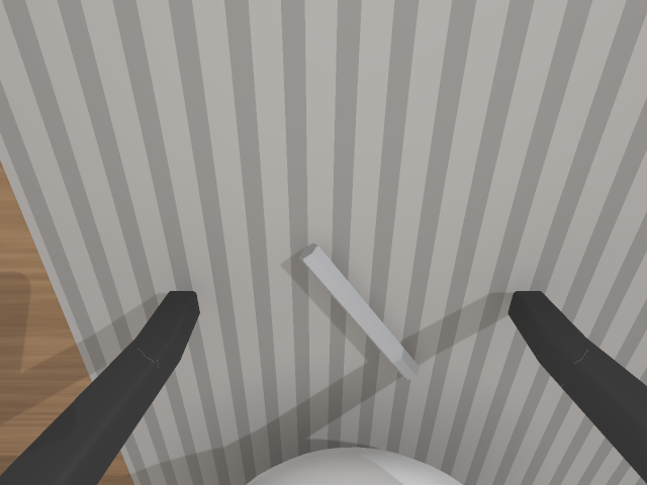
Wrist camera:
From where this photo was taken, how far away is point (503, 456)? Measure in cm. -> 17.9 cm
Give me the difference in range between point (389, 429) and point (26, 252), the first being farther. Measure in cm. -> 4.4 cm
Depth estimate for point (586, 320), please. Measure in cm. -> 14.0 cm
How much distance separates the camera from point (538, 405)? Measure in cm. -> 16.2 cm
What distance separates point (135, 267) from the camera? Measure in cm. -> 12.9 cm
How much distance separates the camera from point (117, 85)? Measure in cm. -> 10.1 cm
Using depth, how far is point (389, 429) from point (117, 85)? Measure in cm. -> 15.9 cm
